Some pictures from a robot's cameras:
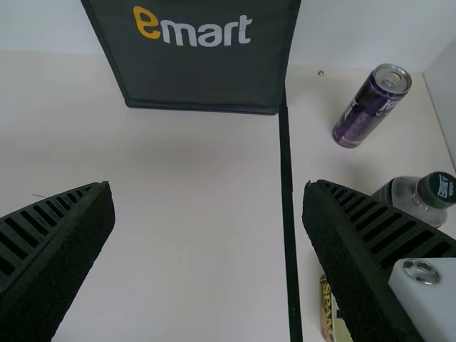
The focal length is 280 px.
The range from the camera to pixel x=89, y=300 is 39 centimetres.
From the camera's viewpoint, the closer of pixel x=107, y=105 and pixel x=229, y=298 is pixel x=229, y=298.
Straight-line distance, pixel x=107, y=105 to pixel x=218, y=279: 38 centimetres.
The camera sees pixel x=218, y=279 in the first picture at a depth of 41 centimetres.
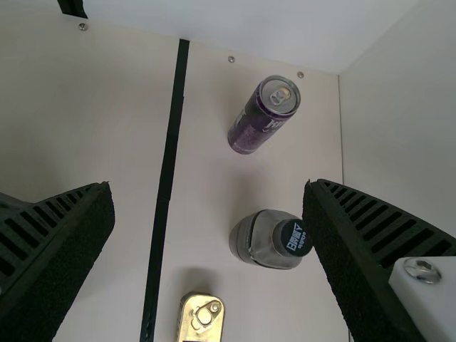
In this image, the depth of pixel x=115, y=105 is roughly 44 centimetres.
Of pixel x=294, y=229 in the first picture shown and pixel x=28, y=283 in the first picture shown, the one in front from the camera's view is pixel x=28, y=283 in the first picture shown.
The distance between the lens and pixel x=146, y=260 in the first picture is 42 centimetres.
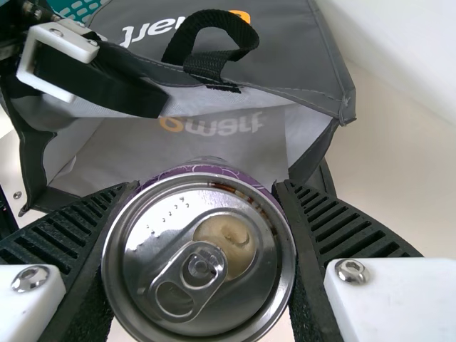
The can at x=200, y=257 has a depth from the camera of 8 centimetres.
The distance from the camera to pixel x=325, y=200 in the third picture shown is 10 centimetres.
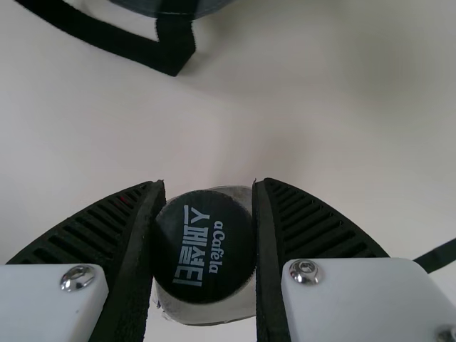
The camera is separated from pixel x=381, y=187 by 26 centimetres.
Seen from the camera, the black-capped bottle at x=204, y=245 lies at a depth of 9 centimetres.
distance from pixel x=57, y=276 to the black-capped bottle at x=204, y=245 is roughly 4 centimetres
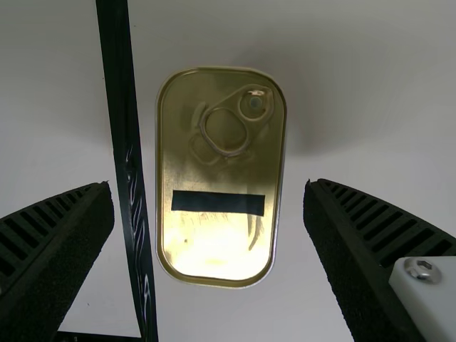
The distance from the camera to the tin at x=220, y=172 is 13 centimetres.
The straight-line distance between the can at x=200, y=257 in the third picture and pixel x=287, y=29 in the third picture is 26 centimetres.
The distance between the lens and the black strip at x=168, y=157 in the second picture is 44 centimetres.
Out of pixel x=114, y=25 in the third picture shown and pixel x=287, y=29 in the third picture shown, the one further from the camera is pixel x=114, y=25 in the third picture shown.
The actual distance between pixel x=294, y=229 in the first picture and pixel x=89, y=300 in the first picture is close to 32 centimetres.
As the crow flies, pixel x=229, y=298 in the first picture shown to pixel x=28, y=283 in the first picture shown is 38 centimetres.
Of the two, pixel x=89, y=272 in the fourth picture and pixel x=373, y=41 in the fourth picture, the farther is pixel x=373, y=41 in the fourth picture.
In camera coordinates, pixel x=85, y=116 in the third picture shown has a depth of 23 centimetres.
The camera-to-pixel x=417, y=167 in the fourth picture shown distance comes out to 26 centimetres.
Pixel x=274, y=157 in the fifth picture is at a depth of 12 centimetres.
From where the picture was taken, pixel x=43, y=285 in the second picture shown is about 7 centimetres away.
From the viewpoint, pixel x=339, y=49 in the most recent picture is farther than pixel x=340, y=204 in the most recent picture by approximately 6 centimetres.
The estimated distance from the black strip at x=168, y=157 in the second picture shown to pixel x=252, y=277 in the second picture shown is 23 centimetres.
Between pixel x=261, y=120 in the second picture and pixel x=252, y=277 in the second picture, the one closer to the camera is pixel x=261, y=120 in the second picture.
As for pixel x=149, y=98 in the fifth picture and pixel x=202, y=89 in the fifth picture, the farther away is pixel x=149, y=98 in the fifth picture.
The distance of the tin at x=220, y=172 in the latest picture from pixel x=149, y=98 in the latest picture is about 7 centimetres.
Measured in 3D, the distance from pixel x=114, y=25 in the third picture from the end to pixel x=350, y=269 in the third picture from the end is 38 centimetres.
